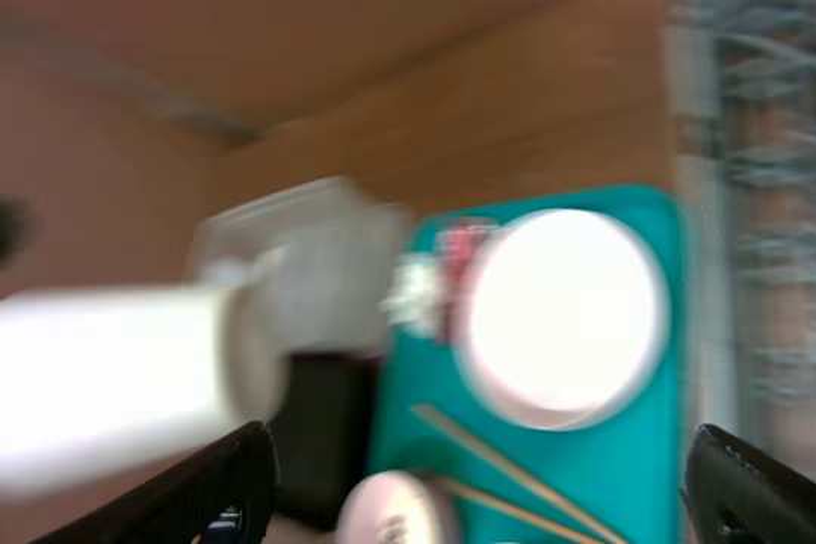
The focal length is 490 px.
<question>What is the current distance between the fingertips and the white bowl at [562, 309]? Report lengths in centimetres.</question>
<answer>34</answer>
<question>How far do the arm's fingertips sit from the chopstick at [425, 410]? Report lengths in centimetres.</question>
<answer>42</answer>
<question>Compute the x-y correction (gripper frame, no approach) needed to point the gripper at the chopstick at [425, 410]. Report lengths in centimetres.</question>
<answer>6 to the left, 26 down</answer>
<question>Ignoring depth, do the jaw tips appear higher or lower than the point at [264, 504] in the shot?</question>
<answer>higher</answer>
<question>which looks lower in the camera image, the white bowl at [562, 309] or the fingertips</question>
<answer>the fingertips</answer>
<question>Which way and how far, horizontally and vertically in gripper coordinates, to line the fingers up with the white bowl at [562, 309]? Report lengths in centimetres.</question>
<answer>7 to the right, 13 down</answer>
